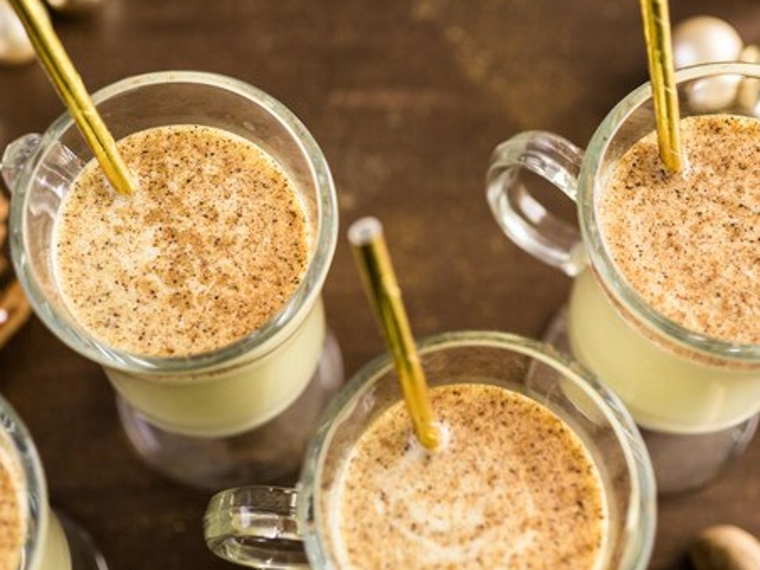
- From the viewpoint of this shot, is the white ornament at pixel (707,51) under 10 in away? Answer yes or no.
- no
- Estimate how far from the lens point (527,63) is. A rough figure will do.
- 25 in
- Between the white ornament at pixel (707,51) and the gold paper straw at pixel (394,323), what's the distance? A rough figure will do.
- 7 in
